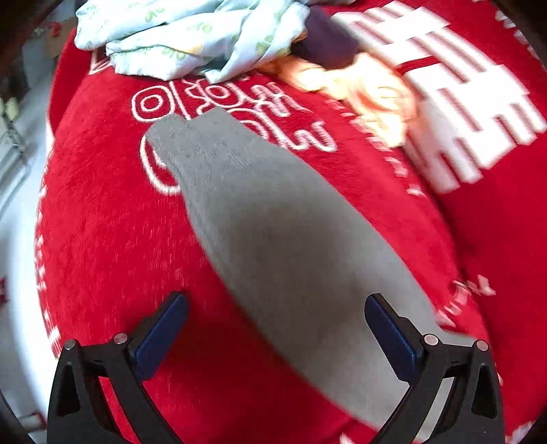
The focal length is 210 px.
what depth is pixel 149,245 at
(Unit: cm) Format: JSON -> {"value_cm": 9.9}
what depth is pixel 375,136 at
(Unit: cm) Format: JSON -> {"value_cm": 25.1}
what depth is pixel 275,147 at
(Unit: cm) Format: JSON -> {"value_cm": 15.2}
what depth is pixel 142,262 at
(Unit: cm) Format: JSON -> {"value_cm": 9.4}
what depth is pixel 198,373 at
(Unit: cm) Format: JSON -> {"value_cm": 8.2}
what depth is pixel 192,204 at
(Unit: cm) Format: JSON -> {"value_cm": 11.5}
